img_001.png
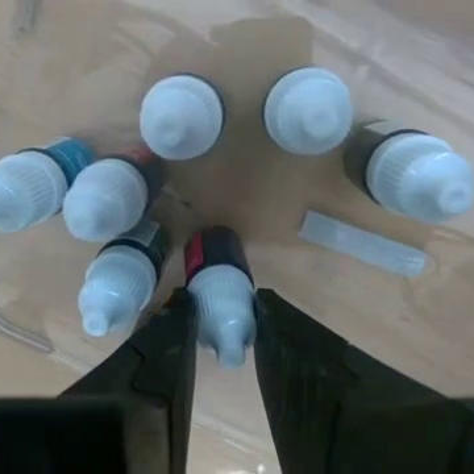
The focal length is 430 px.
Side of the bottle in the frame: left.
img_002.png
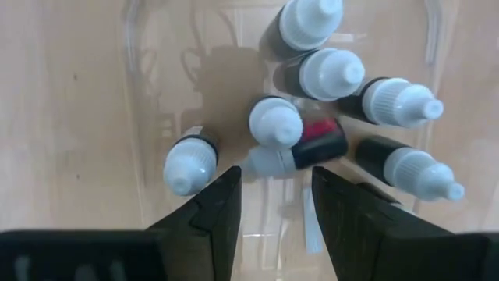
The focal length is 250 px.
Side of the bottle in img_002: right.
